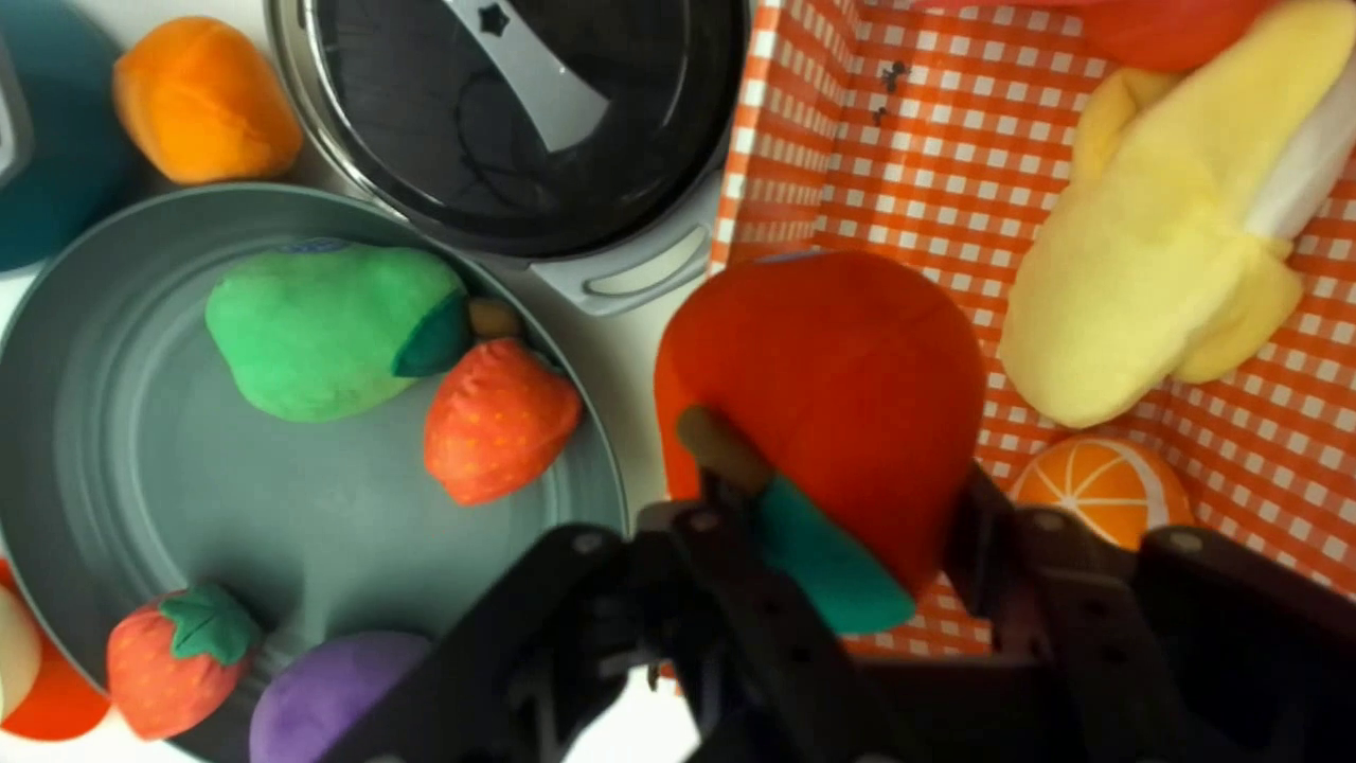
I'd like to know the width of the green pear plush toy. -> 75 mm
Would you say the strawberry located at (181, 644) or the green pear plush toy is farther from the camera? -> The strawberry
